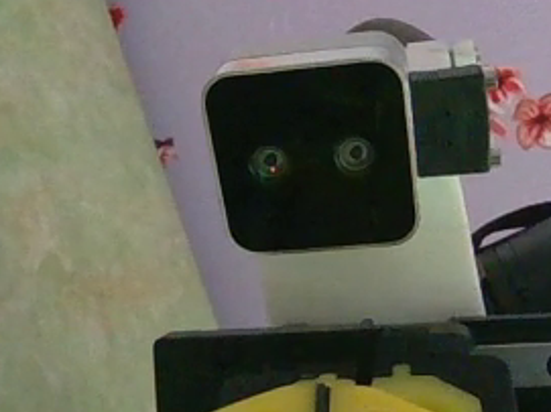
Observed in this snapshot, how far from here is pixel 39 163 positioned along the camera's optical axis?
0.56 metres

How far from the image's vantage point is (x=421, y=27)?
0.83m

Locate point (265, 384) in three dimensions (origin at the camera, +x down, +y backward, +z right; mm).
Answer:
(36, -167, -2)

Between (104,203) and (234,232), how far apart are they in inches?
19.29

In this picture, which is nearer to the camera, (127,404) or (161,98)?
(127,404)

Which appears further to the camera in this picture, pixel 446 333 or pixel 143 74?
pixel 143 74

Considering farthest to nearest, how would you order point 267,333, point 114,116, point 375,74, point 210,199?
point 210,199 > point 114,116 > point 267,333 > point 375,74

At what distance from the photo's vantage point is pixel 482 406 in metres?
0.15

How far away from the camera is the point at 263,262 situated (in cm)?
18.2

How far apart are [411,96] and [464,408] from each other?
2.48 inches

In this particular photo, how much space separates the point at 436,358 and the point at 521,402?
30 millimetres

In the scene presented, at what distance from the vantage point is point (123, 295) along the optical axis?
606 millimetres

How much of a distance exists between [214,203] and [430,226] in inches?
26.97

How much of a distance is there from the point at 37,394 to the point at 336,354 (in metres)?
0.32

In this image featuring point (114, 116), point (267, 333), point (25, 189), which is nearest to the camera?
point (267, 333)

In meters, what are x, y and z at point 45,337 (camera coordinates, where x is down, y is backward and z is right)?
(0.076, -0.481, -0.134)

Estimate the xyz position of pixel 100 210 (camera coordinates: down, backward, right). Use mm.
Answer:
(2, -632, -136)

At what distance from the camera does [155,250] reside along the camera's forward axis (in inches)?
27.93

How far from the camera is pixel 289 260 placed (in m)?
0.18

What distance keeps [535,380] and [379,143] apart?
6.5 cm

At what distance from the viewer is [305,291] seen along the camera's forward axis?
0.18m

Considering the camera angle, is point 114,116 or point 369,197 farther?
point 114,116

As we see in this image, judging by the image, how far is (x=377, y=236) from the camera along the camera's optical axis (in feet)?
0.55
